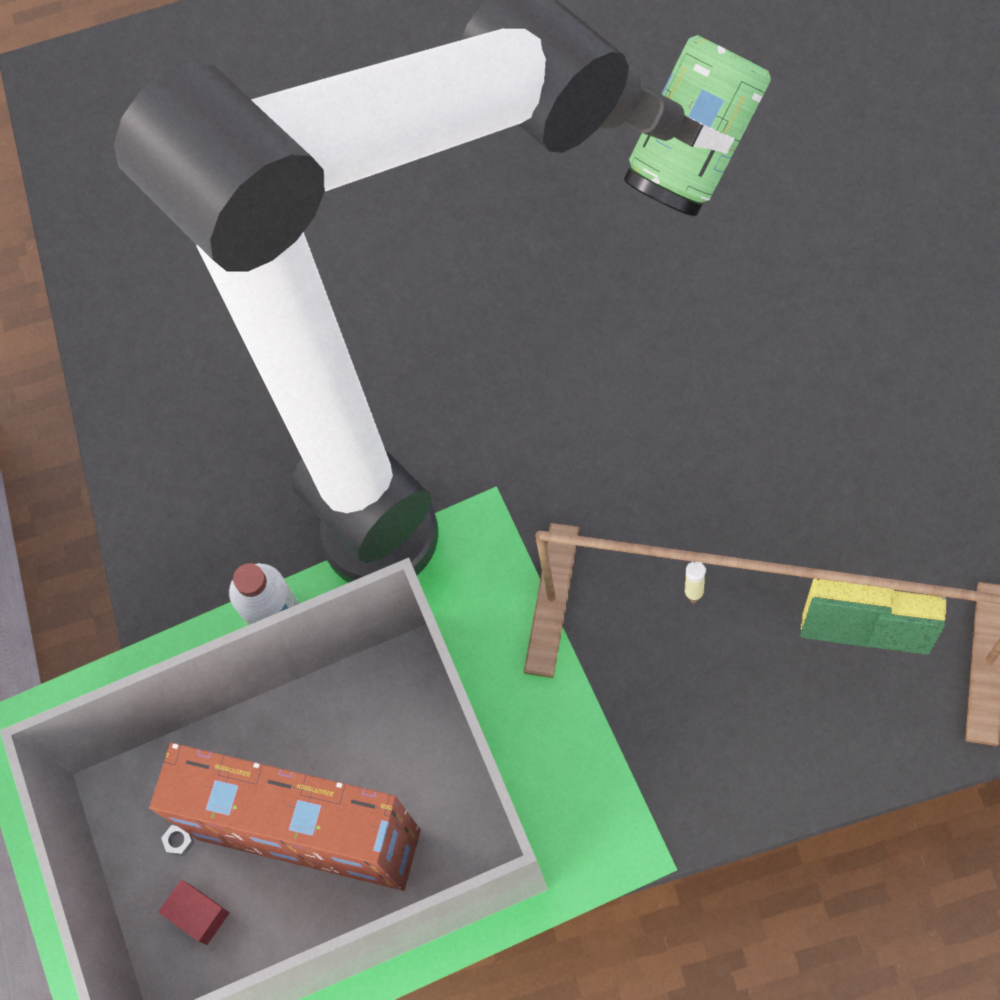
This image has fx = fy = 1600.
Between the bottle at x=260, y=592 and the surface at x=459, y=980, the one that lies farther from the camera is the surface at x=459, y=980.
In the real scene, the surface at x=373, y=701 and the bottle at x=260, y=592 are separated by 0.5 feet, point to point.
The distance between the lens and the marker at x=695, y=581 is 4.7 feet.
Looking through the camera, the block at x=193, y=912 is about 4.9 feet away.
The marker at x=695, y=581 and the block at x=193, y=912 sit about 1.8 feet from each other.
